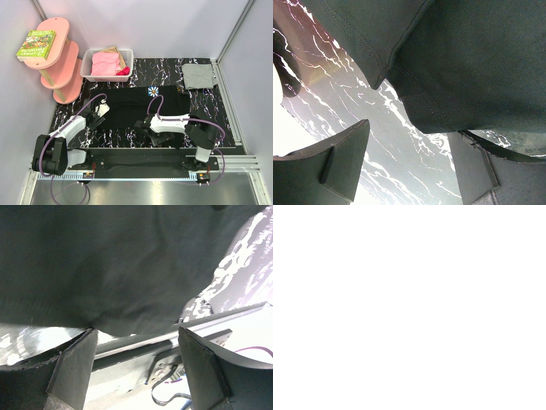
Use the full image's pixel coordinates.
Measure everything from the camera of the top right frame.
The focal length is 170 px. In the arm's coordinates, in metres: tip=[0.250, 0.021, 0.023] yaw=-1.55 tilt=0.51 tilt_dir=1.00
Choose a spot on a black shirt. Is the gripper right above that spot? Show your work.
Black shirt: at (460, 64)
Spot straight below the gripper: (416, 114)
Gap right in the picture ≈ 0.034 m
Gap up in the picture ≈ 0.059 m
Picture right, in the arm's axes = (cos(yaw), sin(yaw)) = (cos(-1.55), sin(-1.55)) = (0.021, -1.000)
Picture up, in the arm's axes = (-sin(yaw), cos(yaw)) = (1.000, 0.021)
Move = gap right · picture right + gap up · picture up = 0.034 · (0.021, -1.000) + 0.059 · (1.000, 0.021) = (0.060, -0.033) m
Goal = tip + move = (0.250, 0.021) + (0.060, -0.033) = (0.310, -0.012) m
Distance to move = √(0.060² + (-0.033)²) = 0.068 m
Lined up (within 0.02 m)? 0.068 ≥ 0.02, so no
